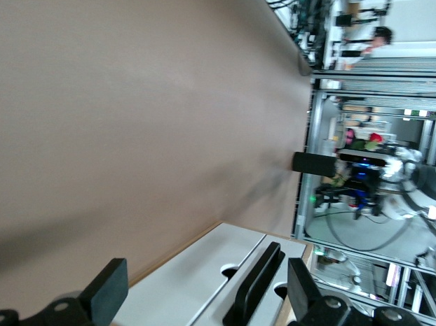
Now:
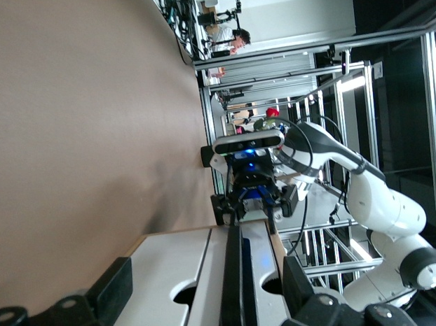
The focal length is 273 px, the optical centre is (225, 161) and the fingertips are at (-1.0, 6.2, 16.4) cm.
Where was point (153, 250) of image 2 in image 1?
[222, 234]
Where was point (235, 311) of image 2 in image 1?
[245, 291]
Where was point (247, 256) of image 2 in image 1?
[276, 265]
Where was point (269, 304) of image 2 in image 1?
[271, 299]
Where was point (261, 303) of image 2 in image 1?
[267, 297]
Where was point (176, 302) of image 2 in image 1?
[222, 274]
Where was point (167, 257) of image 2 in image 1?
[229, 243]
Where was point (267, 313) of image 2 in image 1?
[267, 303]
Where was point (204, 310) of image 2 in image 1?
[233, 286]
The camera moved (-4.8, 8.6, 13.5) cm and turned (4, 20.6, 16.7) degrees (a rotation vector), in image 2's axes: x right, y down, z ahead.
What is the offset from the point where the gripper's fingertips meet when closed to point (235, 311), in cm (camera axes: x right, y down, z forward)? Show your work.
Same point in image 1: (245, 291)
Lens distortion: small
With the camera's turn undone = (245, 291) rotated by (-4, -20.6, -16.7) degrees = (187, 320)
Disparity in x = 187 - 235 = -48 px
Pixels from centre = 187 - 225 = -38 px
Depth = (focal length * move right - pixels from centre * move ahead) / disparity = (273 * (-4.8) - (-38) * 13.5) / (-48) = (-1310.4 - (-513)) / (-48) = -797.4 / (-48) = 16.6 cm
Right of the camera ≈ 0.6 cm
Down from the camera ≈ 9.3 cm
Offset = (right, down, depth) - fingertips = (0.6, 9.3, 16.6) - (-1.0, 6.2, 16.4) = (1.6, 3.1, 0.2) cm
Would closing now pinch that exact spot? no
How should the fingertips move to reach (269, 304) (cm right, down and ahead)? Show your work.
Same point in image 1: (271, 299)
Lens distortion: small
With the camera's turn undone = (271, 299) rotated by (-4, -20.6, -16.7) degrees = (215, 315)
Disparity in x = 215 - 269 = -54 px
Pixels from centre = 215 - 225 = -10 px
Depth = (focal length * move right - pixels from centre * move ahead) / disparity = (273 * (-4.8) - (-10) * 13.5) / (-54) = (-1310.4 - (-135)) / (-54) = -1175.4 / (-54) = 21.8 cm
Right of the camera ≈ 3.6 cm
Down from the camera ≈ 11.6 cm
Offset = (right, down, depth) - fingertips = (3.6, 11.6, 21.8) - (-1.0, 6.2, 16.4) = (4.6, 5.4, 5.4) cm
Would closing now pinch that exact spot? no
